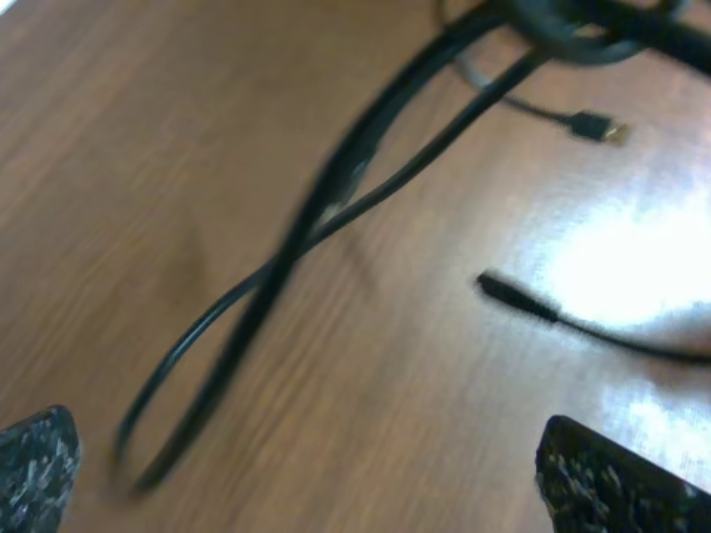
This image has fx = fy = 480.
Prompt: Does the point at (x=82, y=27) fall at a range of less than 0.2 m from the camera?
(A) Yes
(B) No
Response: B

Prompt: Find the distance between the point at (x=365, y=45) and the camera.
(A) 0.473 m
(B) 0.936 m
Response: A

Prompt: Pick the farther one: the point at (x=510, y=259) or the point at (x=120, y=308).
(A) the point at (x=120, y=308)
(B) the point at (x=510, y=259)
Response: B

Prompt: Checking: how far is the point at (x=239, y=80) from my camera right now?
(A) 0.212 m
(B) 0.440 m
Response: B

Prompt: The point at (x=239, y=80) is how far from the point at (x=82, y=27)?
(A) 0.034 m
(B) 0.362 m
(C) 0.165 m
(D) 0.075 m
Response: C

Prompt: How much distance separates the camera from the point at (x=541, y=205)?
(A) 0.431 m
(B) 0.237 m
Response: A

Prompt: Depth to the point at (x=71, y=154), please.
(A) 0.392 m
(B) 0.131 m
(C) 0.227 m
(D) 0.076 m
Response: A

